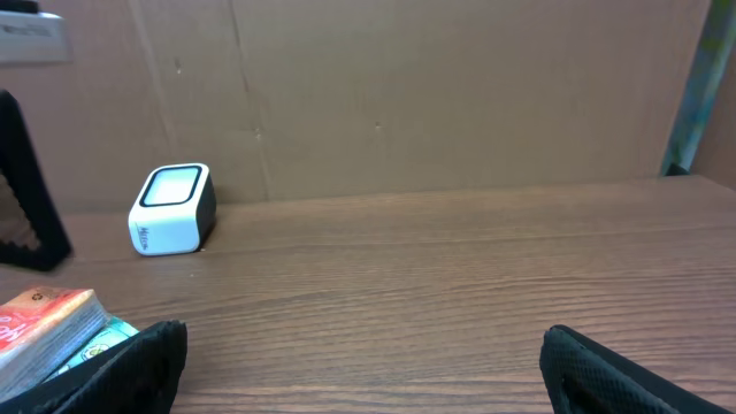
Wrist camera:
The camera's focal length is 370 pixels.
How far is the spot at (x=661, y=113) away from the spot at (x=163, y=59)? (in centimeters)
Roughly 77.2 cm.

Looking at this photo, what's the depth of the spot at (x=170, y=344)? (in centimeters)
Roughly 9.0 cm.

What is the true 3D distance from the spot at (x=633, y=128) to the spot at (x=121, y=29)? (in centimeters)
Roughly 79.5 cm.

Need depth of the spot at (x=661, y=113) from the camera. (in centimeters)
Roughly 58.5 cm.

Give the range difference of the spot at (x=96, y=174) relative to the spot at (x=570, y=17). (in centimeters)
Roughly 10.8 cm.

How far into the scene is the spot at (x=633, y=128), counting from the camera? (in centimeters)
Roughly 59.6 cm.

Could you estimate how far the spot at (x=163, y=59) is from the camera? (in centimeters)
Roughly 54.8 cm.

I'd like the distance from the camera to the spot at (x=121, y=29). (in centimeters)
Roughly 53.0 cm.

